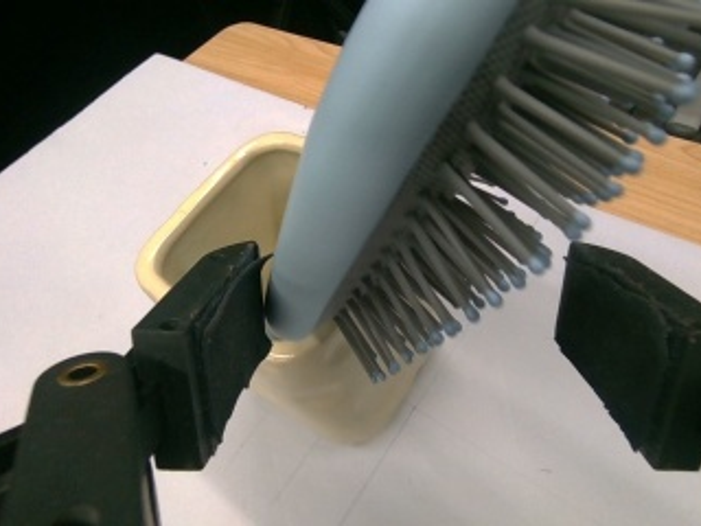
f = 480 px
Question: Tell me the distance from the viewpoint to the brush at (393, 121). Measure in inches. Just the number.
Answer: 1.8

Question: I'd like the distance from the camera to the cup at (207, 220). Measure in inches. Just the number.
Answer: 7.1

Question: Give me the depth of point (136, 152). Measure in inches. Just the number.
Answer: 15.1

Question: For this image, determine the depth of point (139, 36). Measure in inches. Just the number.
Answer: 43.9

